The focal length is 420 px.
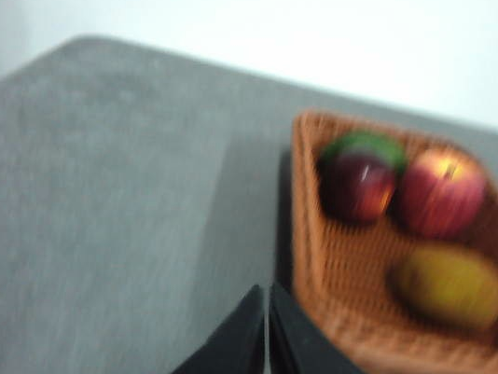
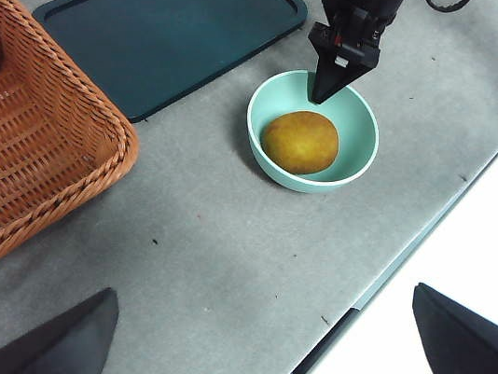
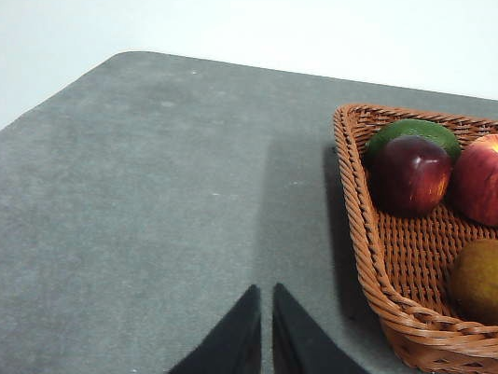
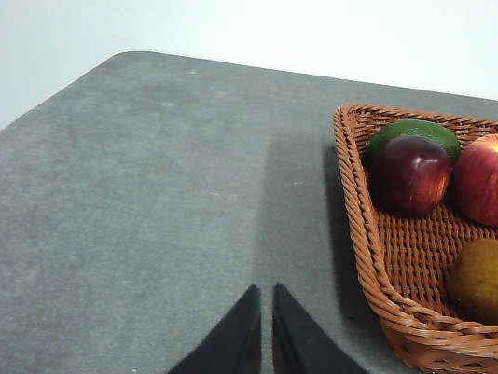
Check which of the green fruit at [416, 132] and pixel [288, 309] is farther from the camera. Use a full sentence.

Given the green fruit at [416, 132] and pixel [288, 309], the farther one from the lens is the green fruit at [416, 132].

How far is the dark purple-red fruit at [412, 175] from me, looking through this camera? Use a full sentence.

Looking through the camera, the dark purple-red fruit at [412, 175] is about 33.3 centimetres away.

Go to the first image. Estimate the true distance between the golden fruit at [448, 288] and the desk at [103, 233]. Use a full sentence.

The desk at [103, 233] lies at a distance from the golden fruit at [448, 288] of about 24.0 centimetres.

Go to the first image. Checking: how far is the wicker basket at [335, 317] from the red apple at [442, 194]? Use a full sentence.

The actual distance between the wicker basket at [335, 317] and the red apple at [442, 194] is close to 18.5 centimetres.

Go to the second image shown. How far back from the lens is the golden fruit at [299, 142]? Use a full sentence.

The camera is separated from the golden fruit at [299, 142] by 37.0 centimetres.

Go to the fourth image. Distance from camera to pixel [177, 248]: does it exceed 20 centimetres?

yes

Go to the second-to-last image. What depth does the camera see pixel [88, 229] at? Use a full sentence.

From the look of it, pixel [88, 229] is 31.5 centimetres from the camera.

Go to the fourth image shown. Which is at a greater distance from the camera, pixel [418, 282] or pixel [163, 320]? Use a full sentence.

Given pixel [418, 282] and pixel [163, 320], the farther one from the lens is pixel [418, 282].

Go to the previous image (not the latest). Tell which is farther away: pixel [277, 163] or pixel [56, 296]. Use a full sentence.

Of pixel [277, 163] and pixel [56, 296], the one sitting further away is pixel [277, 163].

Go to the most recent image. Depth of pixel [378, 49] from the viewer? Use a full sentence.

The image puts pixel [378, 49] at a depth of 66.7 centimetres.

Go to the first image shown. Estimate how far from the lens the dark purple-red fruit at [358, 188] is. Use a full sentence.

The dark purple-red fruit at [358, 188] is at a depth of 35.2 centimetres.

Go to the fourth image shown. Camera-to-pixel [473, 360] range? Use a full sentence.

Pixel [473, 360] has a depth from the camera of 21.5 centimetres.

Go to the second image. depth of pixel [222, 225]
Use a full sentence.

Pixel [222, 225] sits 37.6 centimetres from the camera.

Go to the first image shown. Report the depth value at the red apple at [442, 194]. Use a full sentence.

The red apple at [442, 194] lies at roughly 34.6 centimetres from the camera.

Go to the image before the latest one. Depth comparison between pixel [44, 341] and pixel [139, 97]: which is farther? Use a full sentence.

Given pixel [44, 341] and pixel [139, 97], the farther one from the lens is pixel [139, 97].

